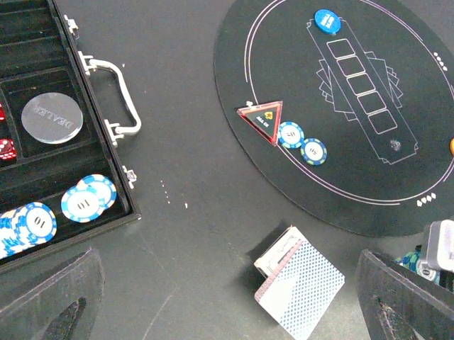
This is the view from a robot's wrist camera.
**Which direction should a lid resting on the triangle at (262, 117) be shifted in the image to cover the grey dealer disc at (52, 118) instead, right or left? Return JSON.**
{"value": "left"}

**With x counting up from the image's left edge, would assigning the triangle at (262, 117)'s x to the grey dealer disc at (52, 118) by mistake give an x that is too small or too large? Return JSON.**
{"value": "too large"}

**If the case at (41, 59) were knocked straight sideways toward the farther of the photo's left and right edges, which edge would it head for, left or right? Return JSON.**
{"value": "right"}

